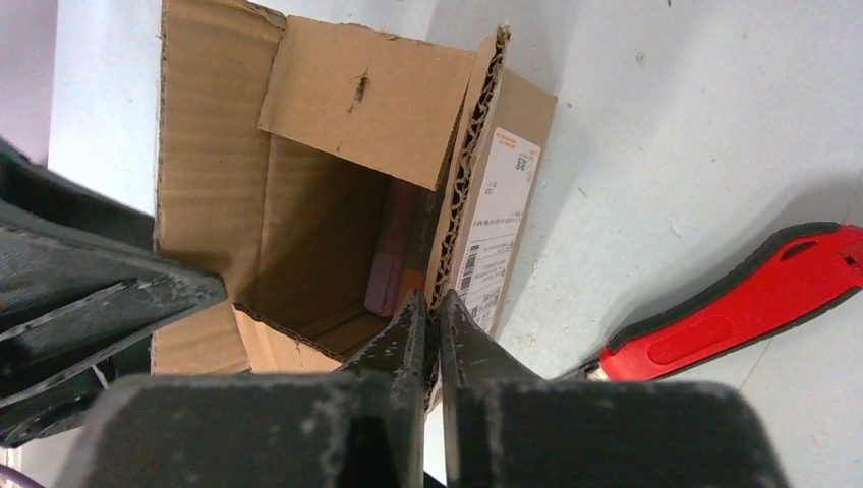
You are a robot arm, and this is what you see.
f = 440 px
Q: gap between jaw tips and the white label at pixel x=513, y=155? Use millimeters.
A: 82
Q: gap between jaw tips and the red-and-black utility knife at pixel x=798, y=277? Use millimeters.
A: 181
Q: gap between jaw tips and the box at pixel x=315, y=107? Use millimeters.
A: 96
